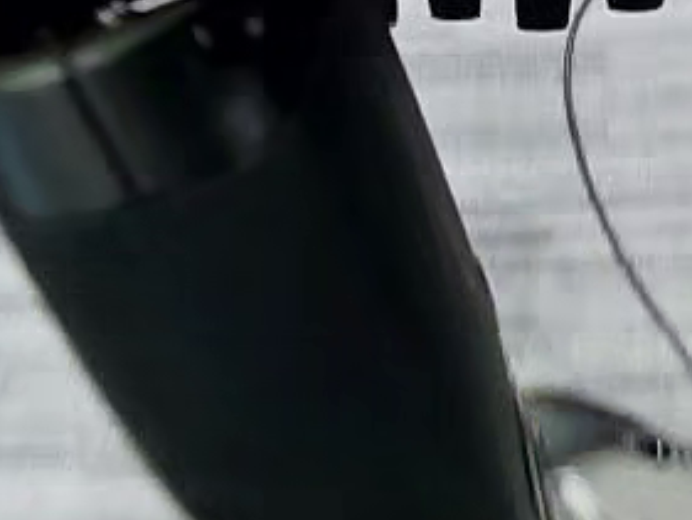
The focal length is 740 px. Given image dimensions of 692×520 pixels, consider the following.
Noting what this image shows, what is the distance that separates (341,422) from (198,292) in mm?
19

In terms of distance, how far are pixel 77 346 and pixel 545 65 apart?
0.67 m

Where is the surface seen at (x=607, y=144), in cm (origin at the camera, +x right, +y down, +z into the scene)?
(23.5, -10.3, 64.0)

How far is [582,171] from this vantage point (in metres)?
0.64

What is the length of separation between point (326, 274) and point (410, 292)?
0.037 feet

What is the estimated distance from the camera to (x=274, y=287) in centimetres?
6.4

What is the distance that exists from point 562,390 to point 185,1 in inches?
23.80

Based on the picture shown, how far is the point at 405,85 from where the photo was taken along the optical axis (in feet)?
0.24

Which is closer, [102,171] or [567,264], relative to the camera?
[102,171]

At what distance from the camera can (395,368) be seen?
7.2cm

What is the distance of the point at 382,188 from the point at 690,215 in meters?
0.62

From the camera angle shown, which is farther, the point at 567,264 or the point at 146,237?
the point at 567,264

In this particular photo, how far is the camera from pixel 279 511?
7.9cm

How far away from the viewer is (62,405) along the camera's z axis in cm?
72.9

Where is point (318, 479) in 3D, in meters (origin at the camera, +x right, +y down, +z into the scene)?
(-0.002, 0.021, 0.076)

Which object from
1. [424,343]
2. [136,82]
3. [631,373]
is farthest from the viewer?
[631,373]

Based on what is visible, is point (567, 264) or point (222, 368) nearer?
point (222, 368)

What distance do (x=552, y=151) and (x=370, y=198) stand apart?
2.042ft

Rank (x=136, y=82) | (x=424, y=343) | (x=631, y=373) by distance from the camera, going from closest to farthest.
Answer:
(x=136, y=82) → (x=424, y=343) → (x=631, y=373)

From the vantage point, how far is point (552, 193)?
2.126 ft

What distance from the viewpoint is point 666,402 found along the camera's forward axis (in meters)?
0.59

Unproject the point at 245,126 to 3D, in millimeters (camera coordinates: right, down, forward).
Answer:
(-7, -10, 57)

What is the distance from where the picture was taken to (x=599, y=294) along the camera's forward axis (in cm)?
62.2
